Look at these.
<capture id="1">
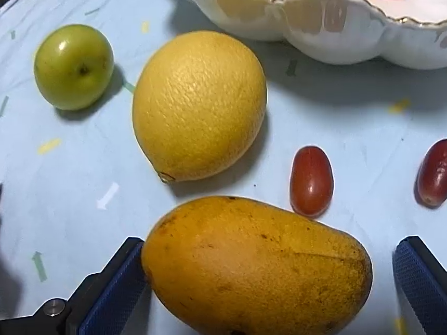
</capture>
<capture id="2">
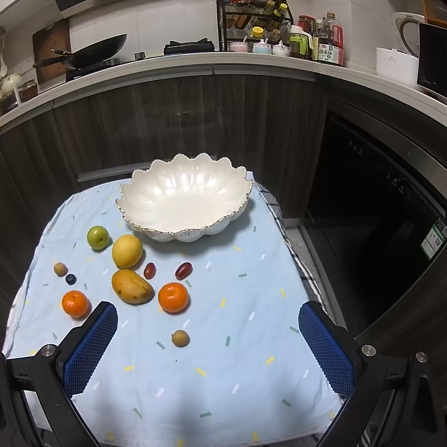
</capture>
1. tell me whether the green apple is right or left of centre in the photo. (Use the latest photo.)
left
